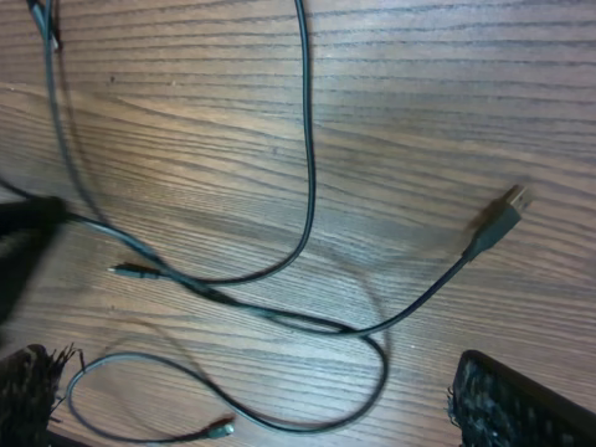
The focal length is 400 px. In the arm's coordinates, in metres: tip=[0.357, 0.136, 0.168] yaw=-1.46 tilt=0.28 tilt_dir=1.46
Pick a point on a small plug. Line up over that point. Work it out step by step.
Small plug: pixel (503, 212)
Spot straight below the gripper: (338, 180)
Error right in the image ≈ 0.095 m
Error up in the image ≈ -0.010 m
Image right, in the arm's axes = (cos(yaw), sin(yaw)) = (cos(-1.46), sin(-1.46)) = (0.111, -0.994)
Image up, in the arm's axes = (-sin(yaw), cos(yaw)) = (0.994, 0.111)
Move = error right × image right + error up × image up = 0.095 × (0.111, -0.994) + (-0.010) × (0.994, 0.111) = (0.001, -0.096) m
Goal = tip + move = (0.357, 0.136) + (0.001, -0.096) = (0.358, 0.040) m
Length of the move = √(0.001² + (-0.096)²) = 0.096 m
Already lined up (within 0.02 m)? 0.096 ≥ 0.02, so no
